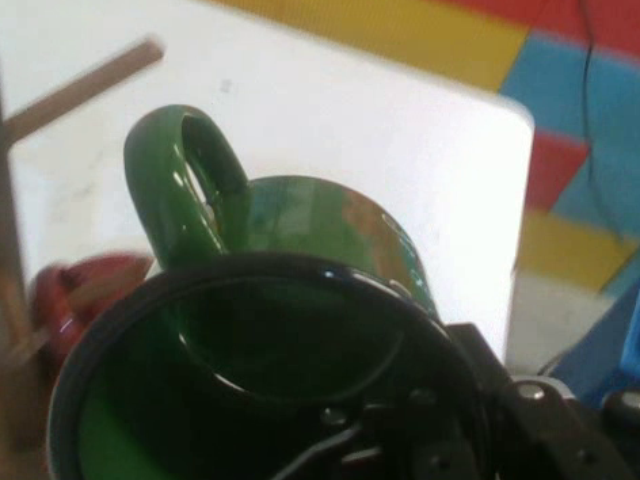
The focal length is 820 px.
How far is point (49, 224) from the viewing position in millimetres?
576

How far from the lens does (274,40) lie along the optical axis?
0.741 metres

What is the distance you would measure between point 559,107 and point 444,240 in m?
0.509

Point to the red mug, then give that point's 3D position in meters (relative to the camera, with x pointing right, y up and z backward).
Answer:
(88,297), at (-0.107, -0.027, -0.377)

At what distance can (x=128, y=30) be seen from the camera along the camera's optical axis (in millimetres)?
708

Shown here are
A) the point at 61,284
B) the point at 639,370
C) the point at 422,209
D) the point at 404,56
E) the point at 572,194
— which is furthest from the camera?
the point at 572,194

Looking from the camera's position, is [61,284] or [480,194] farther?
[480,194]

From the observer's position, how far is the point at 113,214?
23.34 inches

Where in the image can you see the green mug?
(270, 370)

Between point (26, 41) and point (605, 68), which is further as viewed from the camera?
point (605, 68)

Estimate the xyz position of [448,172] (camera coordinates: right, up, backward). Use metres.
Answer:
(0.107, 0.056, -0.689)

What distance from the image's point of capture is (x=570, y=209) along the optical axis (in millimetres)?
1215

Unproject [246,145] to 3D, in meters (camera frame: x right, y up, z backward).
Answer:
(-0.060, 0.076, -0.660)

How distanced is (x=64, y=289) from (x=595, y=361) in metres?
0.789

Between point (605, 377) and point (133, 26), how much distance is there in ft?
2.132

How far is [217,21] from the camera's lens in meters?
0.740

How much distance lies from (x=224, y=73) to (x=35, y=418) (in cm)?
36.7

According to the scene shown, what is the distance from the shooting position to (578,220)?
122.9cm

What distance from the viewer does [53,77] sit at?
65.8cm
